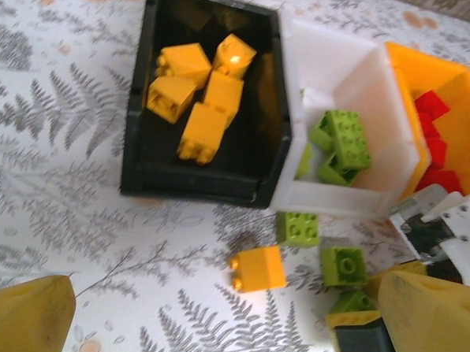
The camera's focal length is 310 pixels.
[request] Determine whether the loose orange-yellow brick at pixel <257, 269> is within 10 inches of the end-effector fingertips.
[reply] Yes
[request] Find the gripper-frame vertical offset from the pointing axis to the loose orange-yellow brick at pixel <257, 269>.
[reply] 3.8 inches down
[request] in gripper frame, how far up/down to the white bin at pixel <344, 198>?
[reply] 2.5 inches down
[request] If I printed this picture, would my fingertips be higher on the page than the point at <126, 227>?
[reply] No
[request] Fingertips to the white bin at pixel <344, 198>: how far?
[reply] Approximately 8.1 inches
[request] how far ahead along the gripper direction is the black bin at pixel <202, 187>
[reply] Approximately 5.6 inches
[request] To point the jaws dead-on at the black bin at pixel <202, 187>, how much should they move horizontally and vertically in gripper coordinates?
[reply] 0.6 inches left; 1.6 inches down
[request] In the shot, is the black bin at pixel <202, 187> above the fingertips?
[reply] Yes
